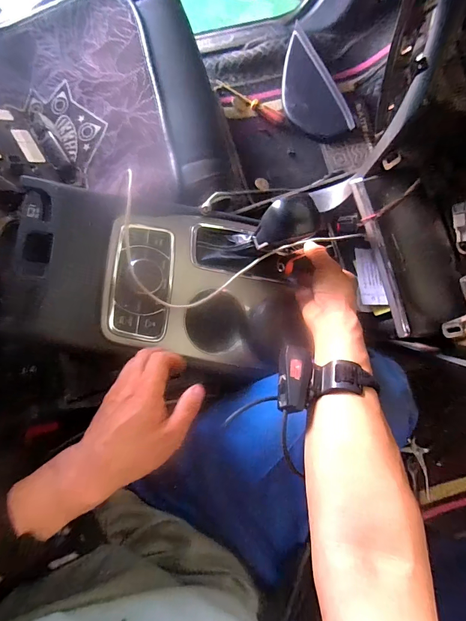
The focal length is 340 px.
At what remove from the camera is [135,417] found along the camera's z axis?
0.314 meters

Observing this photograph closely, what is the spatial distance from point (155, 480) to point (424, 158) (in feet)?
1.649

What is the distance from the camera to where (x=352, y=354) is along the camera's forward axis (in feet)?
1.222

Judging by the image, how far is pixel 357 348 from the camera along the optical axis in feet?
1.232

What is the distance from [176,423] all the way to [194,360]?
0.427ft

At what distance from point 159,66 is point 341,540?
0.688m

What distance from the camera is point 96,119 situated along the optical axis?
1.875ft

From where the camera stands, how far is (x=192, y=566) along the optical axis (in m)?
0.369

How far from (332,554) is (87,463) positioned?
21.3 cm

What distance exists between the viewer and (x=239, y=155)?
2.882 ft

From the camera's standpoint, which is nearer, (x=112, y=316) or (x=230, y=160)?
(x=112, y=316)

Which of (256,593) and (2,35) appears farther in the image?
(2,35)

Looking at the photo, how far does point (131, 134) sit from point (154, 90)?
80 millimetres

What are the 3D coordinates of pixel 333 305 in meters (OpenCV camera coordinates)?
(0.120, -0.006, 0.403)

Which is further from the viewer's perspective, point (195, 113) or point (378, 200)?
point (195, 113)

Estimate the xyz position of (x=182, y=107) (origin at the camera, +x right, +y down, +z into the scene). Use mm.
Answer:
(-84, -339, 566)

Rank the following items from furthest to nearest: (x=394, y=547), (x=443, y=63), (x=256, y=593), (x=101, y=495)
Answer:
(x=256, y=593)
(x=443, y=63)
(x=101, y=495)
(x=394, y=547)

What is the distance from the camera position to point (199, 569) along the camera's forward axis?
370 millimetres

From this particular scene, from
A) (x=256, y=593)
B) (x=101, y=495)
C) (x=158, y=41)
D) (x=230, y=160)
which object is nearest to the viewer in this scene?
(x=101, y=495)

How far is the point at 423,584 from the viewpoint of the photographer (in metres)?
0.251

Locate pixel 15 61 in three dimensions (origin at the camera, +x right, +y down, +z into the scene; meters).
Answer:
(-0.377, -0.431, 0.586)

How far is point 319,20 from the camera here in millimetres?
887

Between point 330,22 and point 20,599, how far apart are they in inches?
49.47
